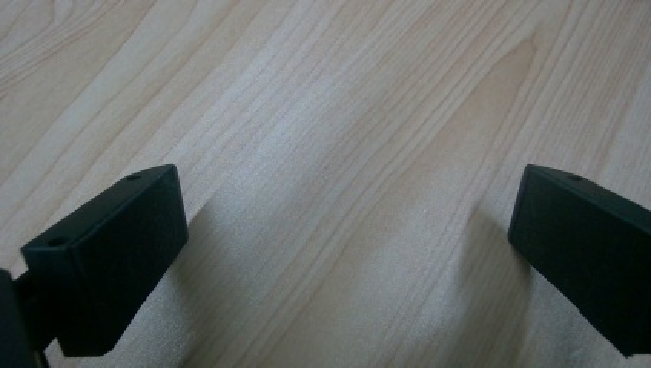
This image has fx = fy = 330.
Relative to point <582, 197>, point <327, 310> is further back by 2.2cm.
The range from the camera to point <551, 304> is 8.9cm.
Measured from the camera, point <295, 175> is 10.3cm away.
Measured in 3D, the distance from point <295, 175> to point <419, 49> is 6.7cm.
